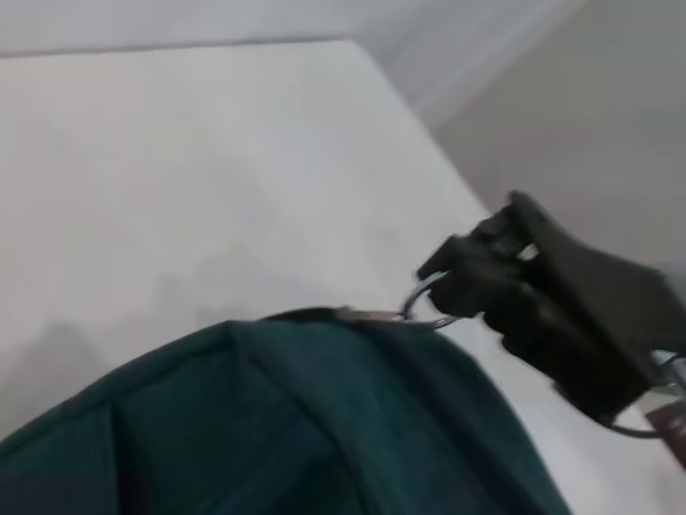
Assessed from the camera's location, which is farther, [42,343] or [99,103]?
[99,103]

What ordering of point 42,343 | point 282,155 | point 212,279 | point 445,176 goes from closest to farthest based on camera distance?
point 42,343
point 212,279
point 282,155
point 445,176

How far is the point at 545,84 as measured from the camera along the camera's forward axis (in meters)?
1.61

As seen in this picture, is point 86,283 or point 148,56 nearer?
point 86,283

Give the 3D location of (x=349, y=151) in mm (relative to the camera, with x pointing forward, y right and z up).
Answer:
(715, 5, 92)

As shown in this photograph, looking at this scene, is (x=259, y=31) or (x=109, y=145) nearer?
(x=109, y=145)

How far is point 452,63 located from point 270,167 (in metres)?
0.72

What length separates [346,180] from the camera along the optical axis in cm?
68.2

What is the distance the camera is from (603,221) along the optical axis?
5.360 feet

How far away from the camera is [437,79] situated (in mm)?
1300

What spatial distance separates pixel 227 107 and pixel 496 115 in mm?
1126

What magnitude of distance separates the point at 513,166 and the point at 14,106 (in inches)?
52.20

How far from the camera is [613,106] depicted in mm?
1568

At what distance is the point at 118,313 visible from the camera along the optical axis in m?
0.43

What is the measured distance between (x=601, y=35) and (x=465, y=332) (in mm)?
1047

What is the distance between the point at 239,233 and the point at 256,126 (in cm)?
12.4

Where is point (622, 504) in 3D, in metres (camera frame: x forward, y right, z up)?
(0.709, 0.237, -0.210)

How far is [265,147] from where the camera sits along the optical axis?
0.62 meters

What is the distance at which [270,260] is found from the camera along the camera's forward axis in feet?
1.80

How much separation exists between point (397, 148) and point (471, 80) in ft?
2.48

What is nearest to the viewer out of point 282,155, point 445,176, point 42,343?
point 42,343

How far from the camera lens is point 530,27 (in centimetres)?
142.1

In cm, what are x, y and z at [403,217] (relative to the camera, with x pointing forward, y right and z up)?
(71.7, 5.2, 3.5)
